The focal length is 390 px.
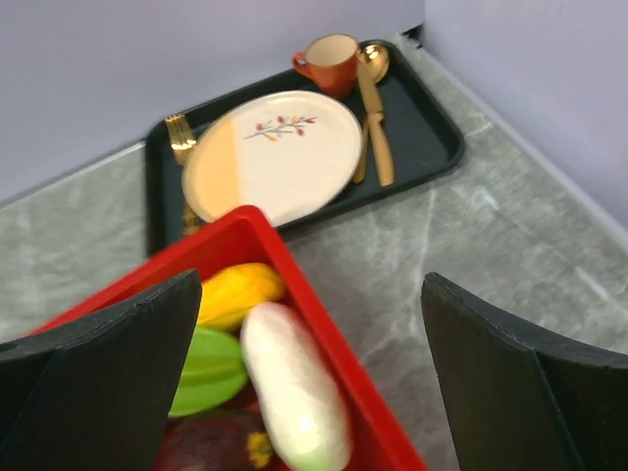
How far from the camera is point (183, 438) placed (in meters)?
0.247

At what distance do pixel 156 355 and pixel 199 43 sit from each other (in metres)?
0.456

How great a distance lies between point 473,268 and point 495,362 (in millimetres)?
262

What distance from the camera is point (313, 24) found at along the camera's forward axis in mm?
494

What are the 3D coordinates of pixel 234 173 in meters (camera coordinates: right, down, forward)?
(-0.100, -0.069, 0.442)

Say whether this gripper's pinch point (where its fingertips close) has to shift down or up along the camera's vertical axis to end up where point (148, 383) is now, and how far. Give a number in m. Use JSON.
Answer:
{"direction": "down", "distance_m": 0.024}

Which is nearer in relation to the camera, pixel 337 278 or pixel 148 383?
pixel 148 383

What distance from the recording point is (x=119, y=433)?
0.304 ft

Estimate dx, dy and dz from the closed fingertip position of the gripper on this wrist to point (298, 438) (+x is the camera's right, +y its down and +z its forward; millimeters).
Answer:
(-9, 108, 87)

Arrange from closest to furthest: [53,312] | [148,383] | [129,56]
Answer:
[148,383]
[53,312]
[129,56]

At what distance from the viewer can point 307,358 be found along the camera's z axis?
265 mm

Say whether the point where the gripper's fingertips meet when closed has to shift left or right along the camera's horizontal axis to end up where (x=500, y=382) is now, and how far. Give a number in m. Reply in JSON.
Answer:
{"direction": "right", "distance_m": 0.044}

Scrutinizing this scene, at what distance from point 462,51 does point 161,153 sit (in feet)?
1.323

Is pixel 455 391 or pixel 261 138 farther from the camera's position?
pixel 261 138

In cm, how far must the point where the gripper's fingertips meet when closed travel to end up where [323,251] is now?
22.3

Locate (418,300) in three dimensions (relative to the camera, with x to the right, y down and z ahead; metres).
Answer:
(0.082, 0.057, 0.326)

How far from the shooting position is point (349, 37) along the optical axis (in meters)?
0.457

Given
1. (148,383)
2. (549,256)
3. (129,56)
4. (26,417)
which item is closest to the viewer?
(26,417)

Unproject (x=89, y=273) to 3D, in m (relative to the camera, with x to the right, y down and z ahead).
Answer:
(-0.257, 0.044, 0.423)

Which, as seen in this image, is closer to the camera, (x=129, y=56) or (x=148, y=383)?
(x=148, y=383)

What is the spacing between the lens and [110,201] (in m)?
0.478

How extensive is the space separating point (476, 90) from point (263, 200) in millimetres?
306

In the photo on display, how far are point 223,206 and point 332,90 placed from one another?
19.4 centimetres

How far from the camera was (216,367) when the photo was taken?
11.15 inches

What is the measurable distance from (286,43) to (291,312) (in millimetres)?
373

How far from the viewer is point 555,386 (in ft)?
0.206

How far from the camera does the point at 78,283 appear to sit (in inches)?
16.50
